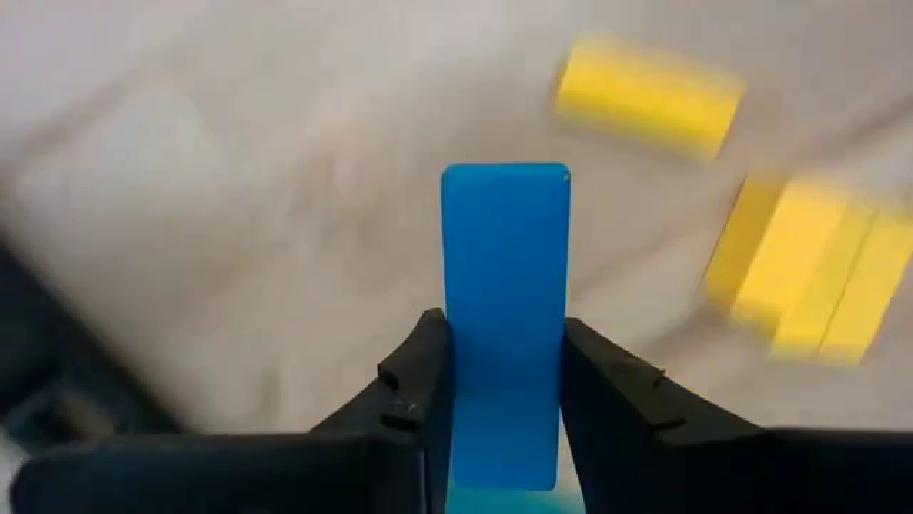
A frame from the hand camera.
Suppose the yellow block seen at 651,94 slid a tiny bit left within the picture. Would its on-screen distance from the blue block seen at 505,200 grow?
no
If the blue block seen at 505,200 stays put and the yellow block seen at 651,94 is nudged sideways toward it, is the yellow block seen at 651,94 nudged right or left?
left
If the picture were flipped upside down, would the yellow block seen at 651,94 be below the blue block seen at 505,200?
yes
Trimming the picture strip by strip from its bottom, does the blue block seen at 505,200 survive longer than the yellow block seen at 651,94?
no
